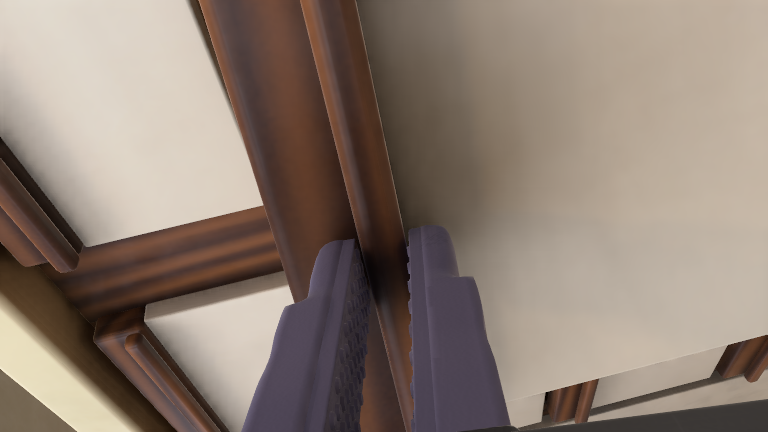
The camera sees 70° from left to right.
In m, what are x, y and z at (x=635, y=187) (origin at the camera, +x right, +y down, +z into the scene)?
(0.075, -0.009, 0.166)

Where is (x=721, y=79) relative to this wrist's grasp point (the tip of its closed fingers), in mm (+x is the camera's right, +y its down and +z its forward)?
(94, -52, 4)

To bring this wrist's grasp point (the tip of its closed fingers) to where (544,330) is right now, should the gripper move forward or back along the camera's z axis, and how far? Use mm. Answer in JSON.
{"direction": "forward", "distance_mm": 29}

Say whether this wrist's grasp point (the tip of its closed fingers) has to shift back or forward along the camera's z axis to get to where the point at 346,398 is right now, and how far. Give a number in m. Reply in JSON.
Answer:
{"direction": "back", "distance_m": 0.048}

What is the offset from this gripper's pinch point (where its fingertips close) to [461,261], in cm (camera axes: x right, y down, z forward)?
(2.2, 0.0, 1.5)

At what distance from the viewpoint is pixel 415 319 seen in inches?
4.28

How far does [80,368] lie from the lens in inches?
14.57

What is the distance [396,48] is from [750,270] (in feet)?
0.458

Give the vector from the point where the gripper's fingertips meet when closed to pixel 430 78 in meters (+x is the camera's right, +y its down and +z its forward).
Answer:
(0.011, -0.049, -0.007)

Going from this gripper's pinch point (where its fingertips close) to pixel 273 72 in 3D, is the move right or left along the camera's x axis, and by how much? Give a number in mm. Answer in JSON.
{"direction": "left", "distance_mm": 28}

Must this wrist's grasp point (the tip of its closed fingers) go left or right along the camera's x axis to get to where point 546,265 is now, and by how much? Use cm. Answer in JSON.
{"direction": "right", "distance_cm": 4.9}

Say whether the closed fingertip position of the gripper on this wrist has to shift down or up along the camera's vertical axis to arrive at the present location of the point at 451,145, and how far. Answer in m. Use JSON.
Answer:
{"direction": "up", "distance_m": 0.033}

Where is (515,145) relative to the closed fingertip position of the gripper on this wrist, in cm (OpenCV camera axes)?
(3.6, -3.3, 0.3)

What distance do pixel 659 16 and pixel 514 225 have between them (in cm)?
6.8

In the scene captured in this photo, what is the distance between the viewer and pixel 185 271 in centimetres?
37.7

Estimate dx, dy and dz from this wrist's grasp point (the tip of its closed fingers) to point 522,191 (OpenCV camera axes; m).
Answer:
(0.039, -0.020, 0.009)

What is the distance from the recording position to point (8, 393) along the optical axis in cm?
118.3

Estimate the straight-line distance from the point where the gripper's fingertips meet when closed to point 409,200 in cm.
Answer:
1.9

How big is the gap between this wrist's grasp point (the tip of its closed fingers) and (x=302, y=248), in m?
0.024
